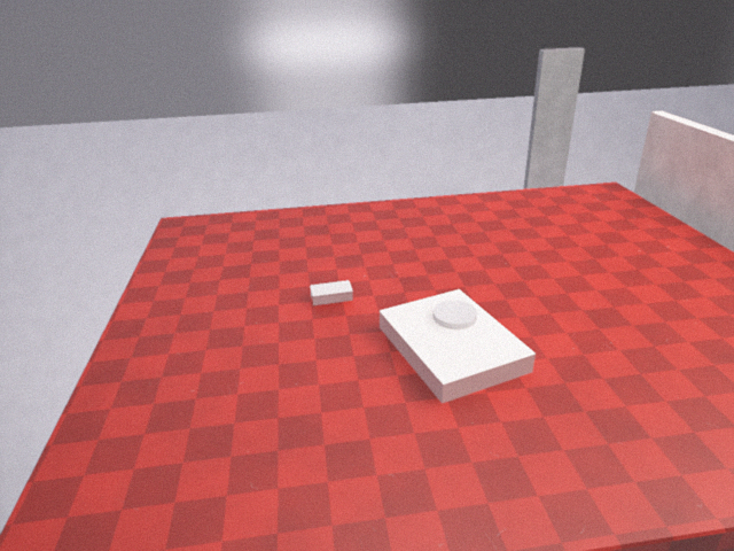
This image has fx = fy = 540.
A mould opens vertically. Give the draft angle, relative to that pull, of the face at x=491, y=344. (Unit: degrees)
Approx. 90 degrees
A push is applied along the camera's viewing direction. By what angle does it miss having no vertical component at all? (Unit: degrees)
Approx. 29 degrees
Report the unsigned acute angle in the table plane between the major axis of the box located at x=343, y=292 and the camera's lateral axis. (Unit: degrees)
Approx. 12 degrees
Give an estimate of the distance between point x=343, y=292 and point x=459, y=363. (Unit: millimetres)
Approx. 200 mm
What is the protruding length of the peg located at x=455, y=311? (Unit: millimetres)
Approx. 8 mm
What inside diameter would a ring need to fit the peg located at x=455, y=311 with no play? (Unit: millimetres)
Approx. 49 mm
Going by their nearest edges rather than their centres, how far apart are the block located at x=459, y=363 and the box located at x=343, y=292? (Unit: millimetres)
Approx. 70 mm
